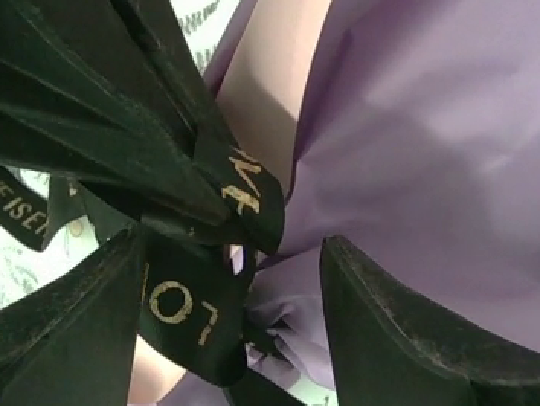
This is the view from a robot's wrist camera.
[request] Distance between the spot at pixel (392,193) and the paper at (510,34) please
Give it in cm. Reply in plain English.
[reply] The spot at pixel (392,193) and the paper at (510,34) sit about 5.2 cm from each other.
[request] How far back from the lens is the spot at pixel (157,324) in cm? Reply in plain English.
[reply] The distance between the camera and the spot at pixel (157,324) comes out to 14.7 cm.
[request] How far into the scene is the paper at (510,34), counting from the camera in cm? Reply in plain English.
[reply] The depth of the paper at (510,34) is 15.4 cm.
